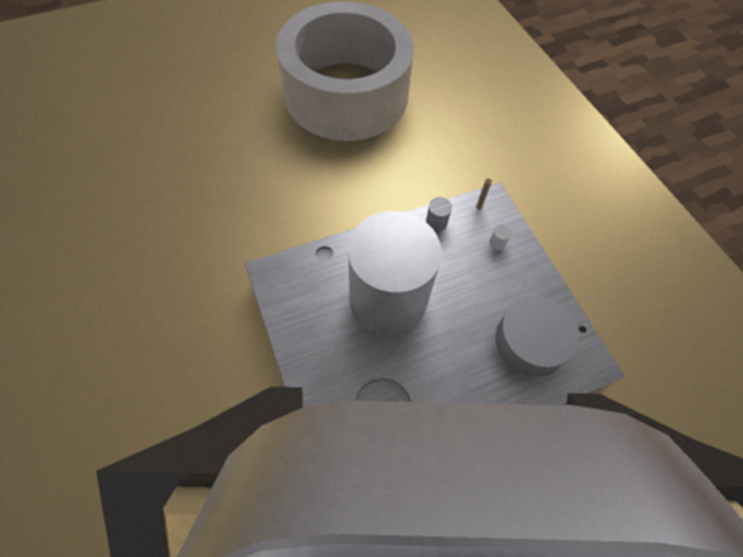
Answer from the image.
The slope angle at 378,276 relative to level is 0 degrees.
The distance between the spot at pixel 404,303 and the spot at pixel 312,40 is 26 centimeters.
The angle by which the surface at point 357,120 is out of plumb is 0 degrees.
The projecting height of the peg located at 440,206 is 2 centimeters.
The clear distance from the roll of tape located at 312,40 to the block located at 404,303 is 9 centimeters.
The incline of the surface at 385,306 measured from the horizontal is 90 degrees.
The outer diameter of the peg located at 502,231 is 1 centimeter.
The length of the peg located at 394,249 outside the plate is 6 centimeters.
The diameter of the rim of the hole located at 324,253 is 1 centimeter.
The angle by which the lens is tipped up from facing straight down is 28 degrees.
